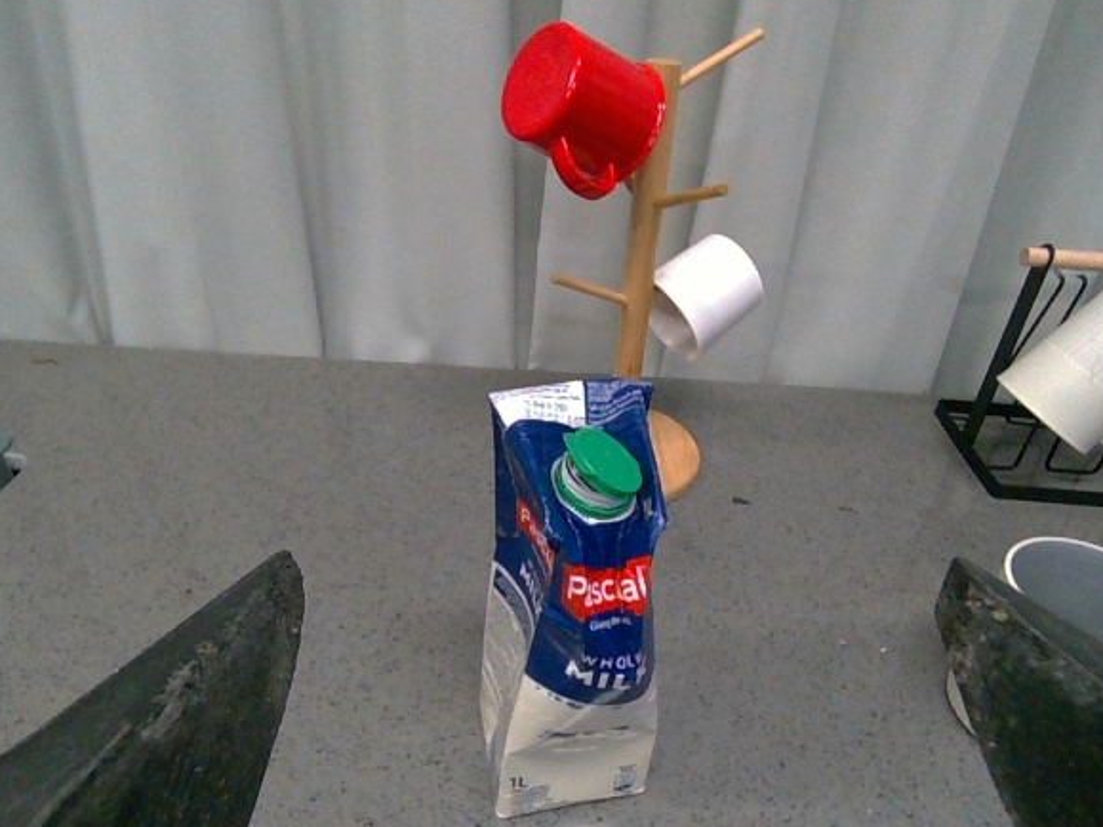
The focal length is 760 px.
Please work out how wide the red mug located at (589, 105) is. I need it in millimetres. I'd put it at 92 mm.
